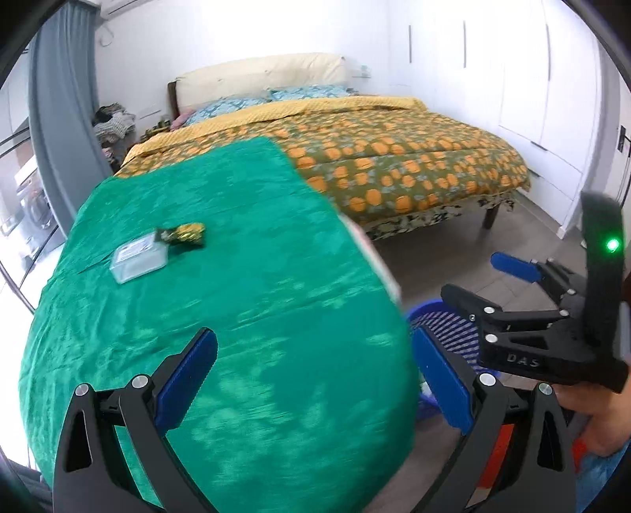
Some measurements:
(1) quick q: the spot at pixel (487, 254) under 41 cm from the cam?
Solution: No.
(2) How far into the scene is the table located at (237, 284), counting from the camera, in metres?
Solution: Roughly 0.272 m.
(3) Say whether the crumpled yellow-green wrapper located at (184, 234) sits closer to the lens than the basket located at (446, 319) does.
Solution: Yes.
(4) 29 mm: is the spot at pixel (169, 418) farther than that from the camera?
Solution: Yes.
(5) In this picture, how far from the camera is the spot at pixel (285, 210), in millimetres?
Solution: The camera is 383 mm from the spot at pixel (285, 210).
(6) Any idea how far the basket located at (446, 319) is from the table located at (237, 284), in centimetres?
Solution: They're about 48.8 cm apart.
